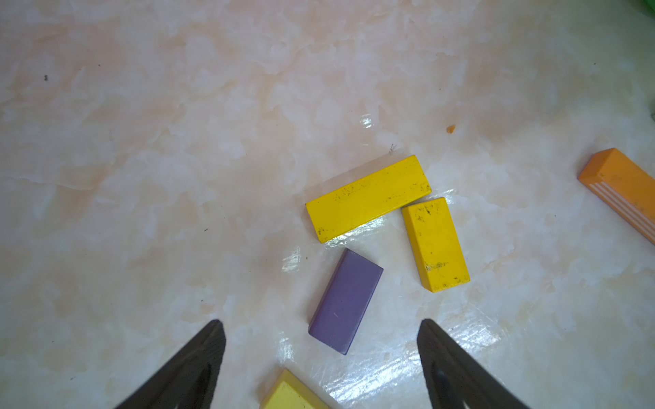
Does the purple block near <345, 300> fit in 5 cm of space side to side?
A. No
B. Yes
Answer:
B
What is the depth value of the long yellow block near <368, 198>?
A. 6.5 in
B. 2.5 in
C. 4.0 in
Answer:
A
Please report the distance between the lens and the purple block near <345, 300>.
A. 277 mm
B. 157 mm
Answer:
B
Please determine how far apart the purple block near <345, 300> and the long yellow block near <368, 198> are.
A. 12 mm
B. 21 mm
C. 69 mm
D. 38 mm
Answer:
C
